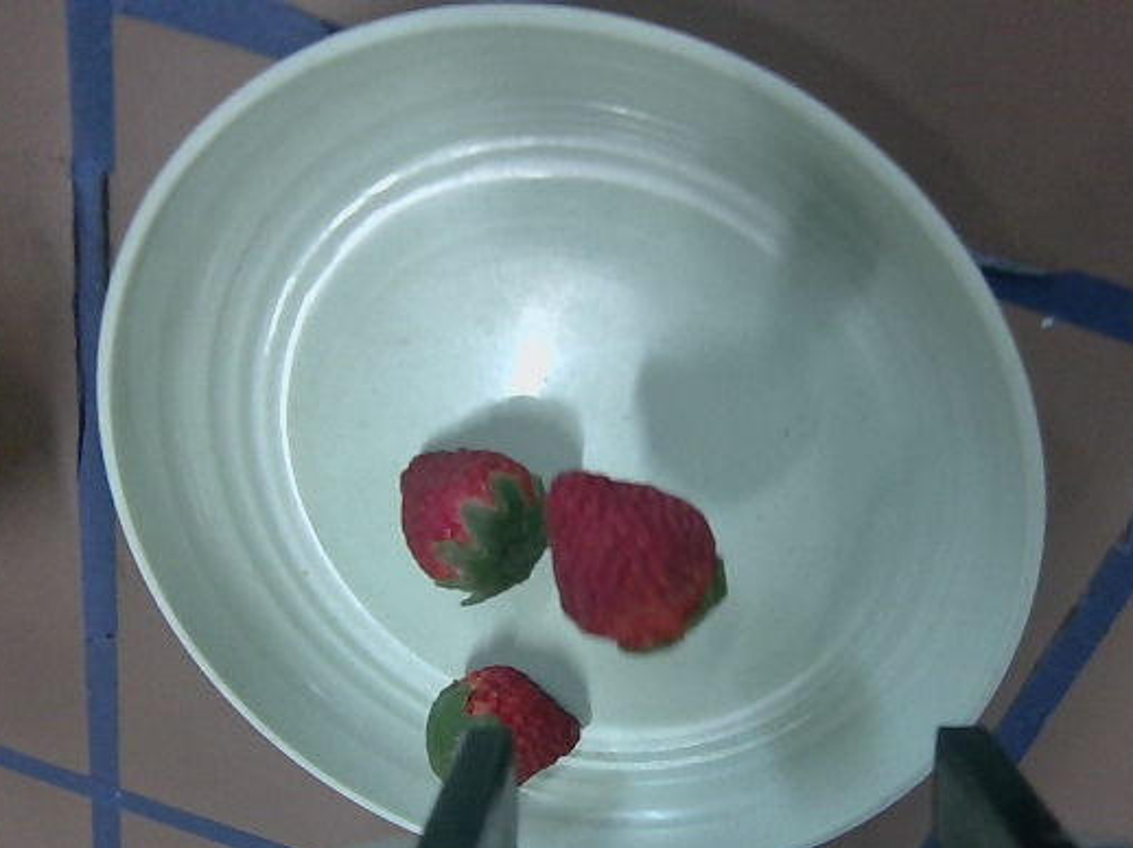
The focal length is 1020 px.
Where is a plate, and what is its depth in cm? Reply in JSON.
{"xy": [558, 239], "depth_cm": 19.9}
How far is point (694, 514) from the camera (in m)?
0.20
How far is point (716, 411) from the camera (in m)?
0.21
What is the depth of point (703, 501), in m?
0.22
